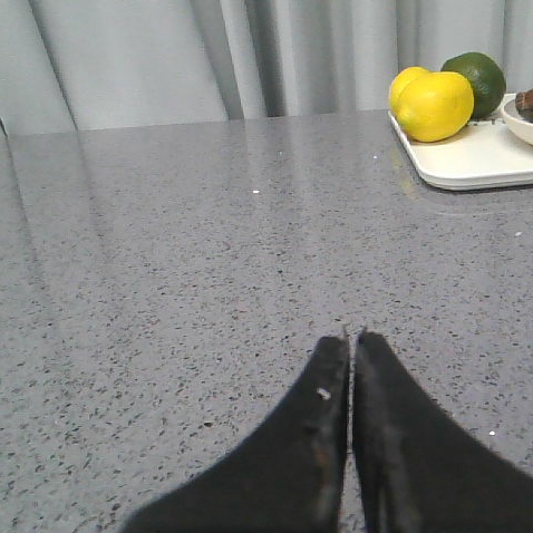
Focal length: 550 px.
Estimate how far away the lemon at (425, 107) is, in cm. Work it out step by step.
Physical size ≈ 7.4 cm
Edge pixels: (395, 107), (473, 107)
Size in pixels = 473 - 395 = 78 px
Distance = focal length × physical size / size in pixels = 550 × 7.4 / 78 = 52.2 cm
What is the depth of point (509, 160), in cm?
46.5
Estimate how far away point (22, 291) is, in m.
0.326
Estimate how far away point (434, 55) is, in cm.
68.9
